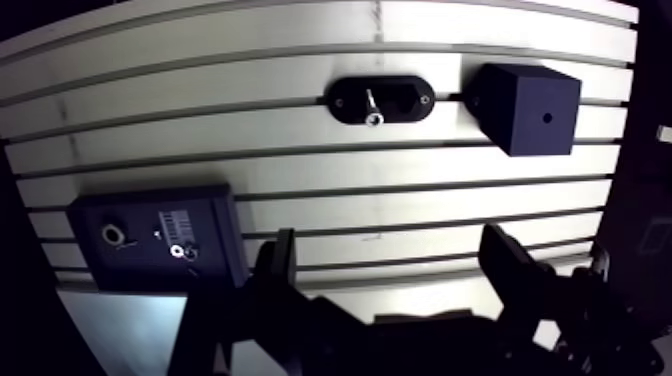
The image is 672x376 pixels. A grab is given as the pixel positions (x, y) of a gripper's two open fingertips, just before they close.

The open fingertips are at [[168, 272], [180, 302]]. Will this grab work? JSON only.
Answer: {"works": true}

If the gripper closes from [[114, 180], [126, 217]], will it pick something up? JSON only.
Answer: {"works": true}

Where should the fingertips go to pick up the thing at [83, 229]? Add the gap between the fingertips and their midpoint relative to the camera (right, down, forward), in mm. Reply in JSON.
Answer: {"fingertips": [[122, 176], [152, 219]], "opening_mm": 61, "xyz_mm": [-206, 8, 395]}

